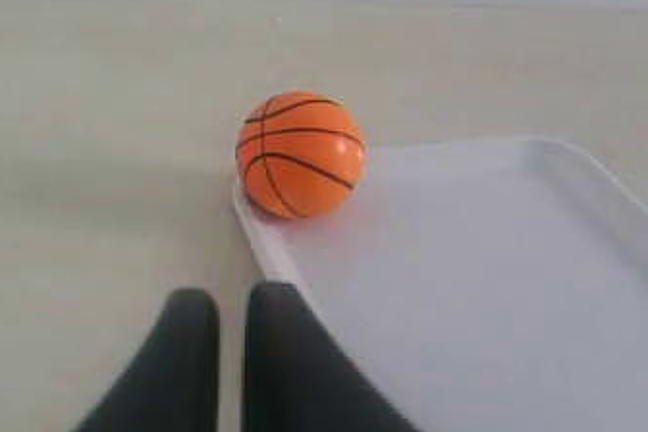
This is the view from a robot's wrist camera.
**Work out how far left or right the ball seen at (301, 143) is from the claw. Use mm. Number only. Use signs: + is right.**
29

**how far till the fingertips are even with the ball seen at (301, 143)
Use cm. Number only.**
29.1

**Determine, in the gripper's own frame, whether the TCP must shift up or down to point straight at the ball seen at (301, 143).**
down

